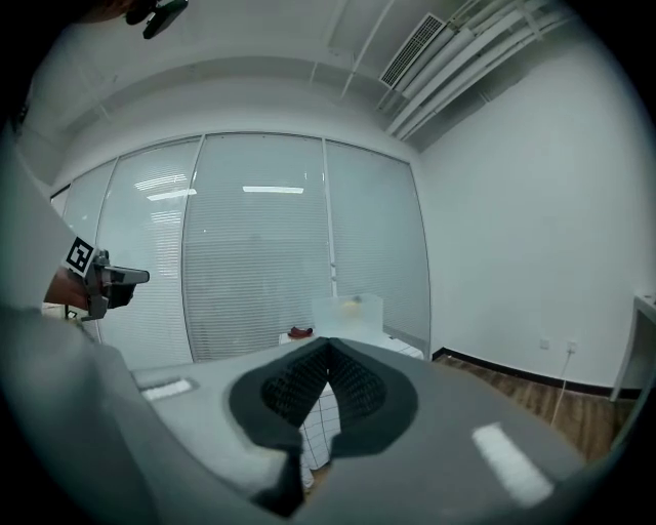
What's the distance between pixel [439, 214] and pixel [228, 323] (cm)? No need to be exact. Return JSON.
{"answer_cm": 226}
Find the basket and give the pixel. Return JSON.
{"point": [346, 312]}
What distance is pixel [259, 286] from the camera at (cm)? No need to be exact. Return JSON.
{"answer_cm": 101}
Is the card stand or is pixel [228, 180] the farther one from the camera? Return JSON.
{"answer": null}
